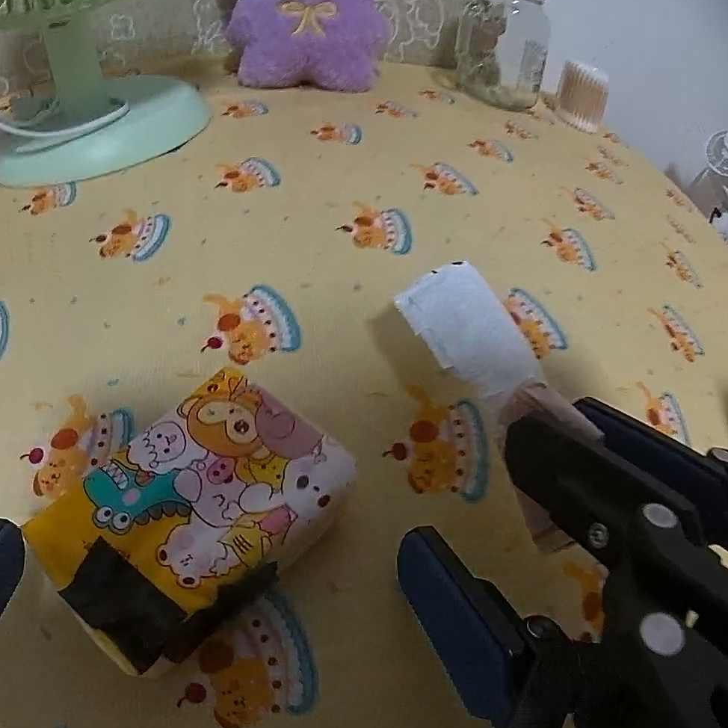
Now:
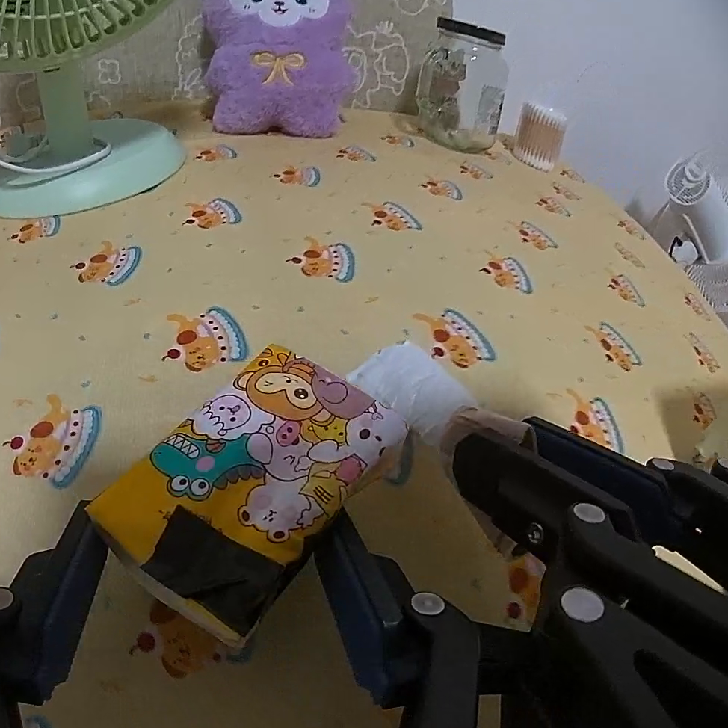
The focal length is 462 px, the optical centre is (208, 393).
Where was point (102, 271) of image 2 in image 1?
[125, 244]
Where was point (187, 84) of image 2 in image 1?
[208, 37]
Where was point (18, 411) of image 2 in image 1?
[36, 416]
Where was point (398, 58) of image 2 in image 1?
[431, 10]
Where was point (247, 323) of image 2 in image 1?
[298, 304]
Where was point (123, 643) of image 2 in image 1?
[171, 694]
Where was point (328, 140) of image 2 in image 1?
[364, 94]
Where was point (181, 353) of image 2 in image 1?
[223, 342]
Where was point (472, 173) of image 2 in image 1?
[518, 133]
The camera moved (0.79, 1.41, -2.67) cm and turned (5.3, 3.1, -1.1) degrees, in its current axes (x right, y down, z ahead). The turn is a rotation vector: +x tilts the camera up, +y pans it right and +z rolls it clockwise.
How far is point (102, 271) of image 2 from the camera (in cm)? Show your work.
Same point in image 1: (125, 244)
Lens distortion: too large to triangulate
Depth ≈ 24.0 cm
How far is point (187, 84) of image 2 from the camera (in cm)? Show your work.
Same point in image 1: (208, 37)
Lens distortion: too large to triangulate
Depth ≈ 43.1 cm
